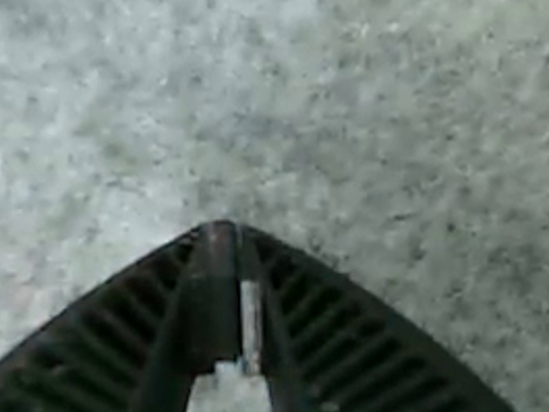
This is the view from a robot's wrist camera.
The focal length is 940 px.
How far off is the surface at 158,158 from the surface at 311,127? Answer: The vector from the surface at 311,127 to the surface at 158,158 has a length of 0.022 meters.
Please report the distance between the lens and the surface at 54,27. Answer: The image puts the surface at 54,27 at a depth of 0.124 meters.
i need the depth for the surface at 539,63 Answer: The image puts the surface at 539,63 at a depth of 0.132 meters.
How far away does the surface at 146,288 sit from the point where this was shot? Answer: The range from the camera to the surface at 146,288 is 0.118 meters.
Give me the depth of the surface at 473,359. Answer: In this image, the depth of the surface at 473,359 is roughly 0.146 meters.
